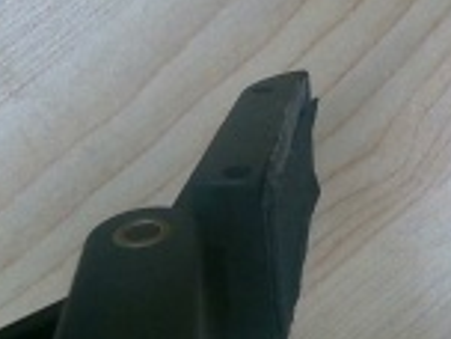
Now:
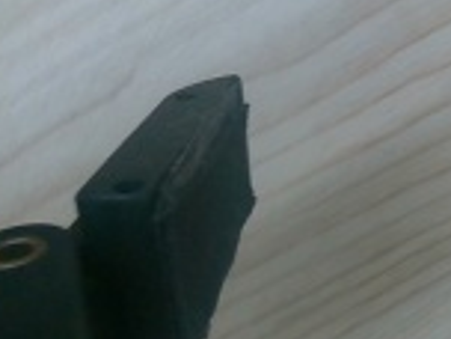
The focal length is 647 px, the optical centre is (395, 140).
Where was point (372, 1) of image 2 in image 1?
[55, 143]
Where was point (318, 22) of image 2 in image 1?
[0, 175]
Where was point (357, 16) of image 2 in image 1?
[42, 162]
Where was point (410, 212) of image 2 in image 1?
out of view
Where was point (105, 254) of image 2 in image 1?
on the gripper
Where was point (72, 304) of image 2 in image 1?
on the gripper
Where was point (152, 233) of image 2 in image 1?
on the gripper
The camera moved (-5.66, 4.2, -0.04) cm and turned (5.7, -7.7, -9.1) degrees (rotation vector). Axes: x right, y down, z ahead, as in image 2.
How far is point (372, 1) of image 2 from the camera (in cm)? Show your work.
In image 1: (55, 143)
Lens distortion: small
Corrected for the turn = (55, 143) rotated by (-5.7, 7.7, 9.1) degrees = (157, 161)
Parallax in x = 157 - 372 = -215 px
Pixels from centre = 157 - 395 = -238 px
Depth = (focal length * move right - pixels from centre * move ahead) / parallax = (647 * (-5.66) - (-238) * (-0.04)) / (-215) = (-3662.02 - 9.52) / (-215) = -3671.54 / (-215) = 17.1 cm
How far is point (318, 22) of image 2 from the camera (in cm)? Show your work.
In image 1: (0, 175)
Lens distortion: small
Corrected for the turn = (0, 175) rotated by (-5.7, 7.7, 9.1) degrees = (104, 183)
Parallax in x = 104 - 318 = -214 px
Pixels from centre = 104 - 395 = -291 px
Depth = (focal length * move right - pixels from centre * move ahead) / parallax = (647 * (-5.66) - (-291) * (-0.04)) / (-214) = (-3662.02 - 11.64) / (-214) = -3673.66 / (-214) = 17.2 cm
